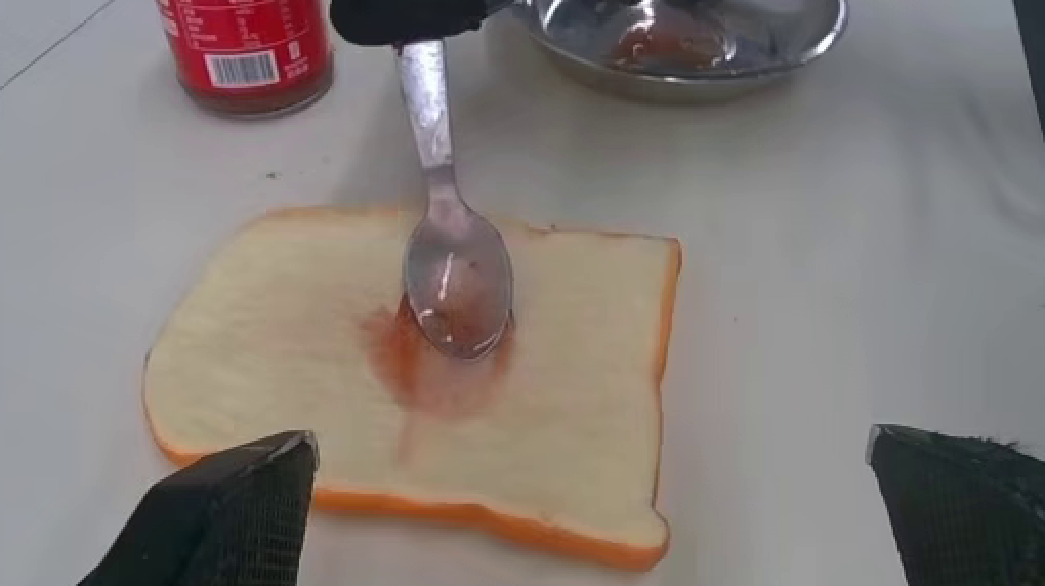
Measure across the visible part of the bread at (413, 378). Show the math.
Real span ≈ 14.3 cm
Opposite edges: (153, 352), (658, 404)
Span in the image = √((658 - 153)² + (404 - 352)²) = 508 px
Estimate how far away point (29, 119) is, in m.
0.309
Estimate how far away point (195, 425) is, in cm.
21.3
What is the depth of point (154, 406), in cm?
21.6
